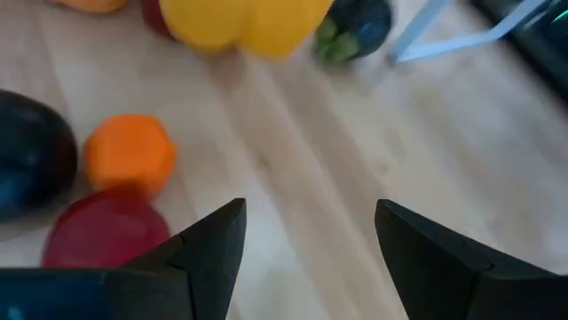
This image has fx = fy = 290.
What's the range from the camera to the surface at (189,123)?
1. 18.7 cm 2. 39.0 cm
1
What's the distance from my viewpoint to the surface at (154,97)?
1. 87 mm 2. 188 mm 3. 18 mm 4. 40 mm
2
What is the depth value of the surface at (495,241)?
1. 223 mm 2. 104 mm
1
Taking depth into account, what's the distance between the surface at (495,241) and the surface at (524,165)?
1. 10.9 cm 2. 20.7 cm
1
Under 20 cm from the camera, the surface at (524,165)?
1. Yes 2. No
2
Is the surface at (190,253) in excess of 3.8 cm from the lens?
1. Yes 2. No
1
